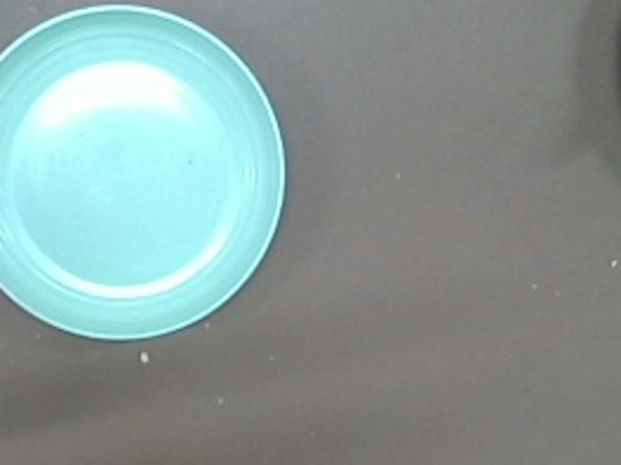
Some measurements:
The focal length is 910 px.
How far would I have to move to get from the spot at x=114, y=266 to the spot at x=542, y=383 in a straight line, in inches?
Approximately 11.7 in

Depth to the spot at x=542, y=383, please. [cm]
Approximately 63.7 cm

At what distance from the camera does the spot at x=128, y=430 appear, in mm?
Approximately 584 mm

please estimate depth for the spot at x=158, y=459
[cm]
Approximately 58.9 cm

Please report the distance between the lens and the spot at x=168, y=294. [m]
Approximately 0.569 m

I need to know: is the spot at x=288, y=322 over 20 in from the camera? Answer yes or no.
Yes

